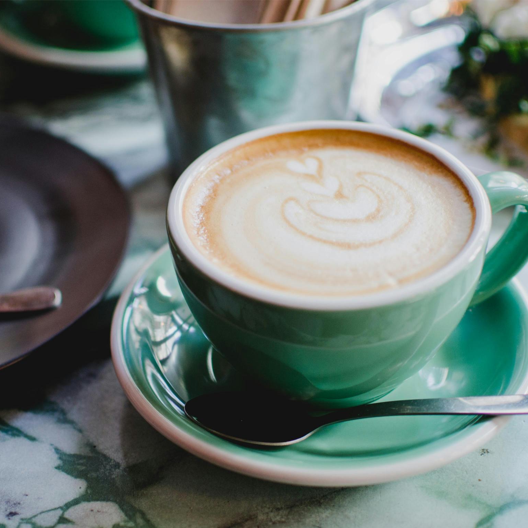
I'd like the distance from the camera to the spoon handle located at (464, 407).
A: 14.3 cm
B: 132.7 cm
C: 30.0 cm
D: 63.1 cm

C: 30.0 cm

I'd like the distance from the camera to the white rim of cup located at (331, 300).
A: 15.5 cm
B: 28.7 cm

B: 28.7 cm

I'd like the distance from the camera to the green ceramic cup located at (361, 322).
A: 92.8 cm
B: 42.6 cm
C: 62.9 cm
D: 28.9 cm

D: 28.9 cm

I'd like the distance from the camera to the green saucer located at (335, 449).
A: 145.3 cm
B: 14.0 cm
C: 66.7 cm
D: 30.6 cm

D: 30.6 cm

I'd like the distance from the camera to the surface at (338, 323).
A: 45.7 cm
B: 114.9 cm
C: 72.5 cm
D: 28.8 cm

D: 28.8 cm

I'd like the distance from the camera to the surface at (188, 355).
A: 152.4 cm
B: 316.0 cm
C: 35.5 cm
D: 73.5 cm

C: 35.5 cm

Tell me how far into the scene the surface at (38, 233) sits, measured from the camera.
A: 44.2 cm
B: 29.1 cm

A: 44.2 cm

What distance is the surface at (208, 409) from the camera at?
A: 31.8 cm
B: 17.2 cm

A: 31.8 cm

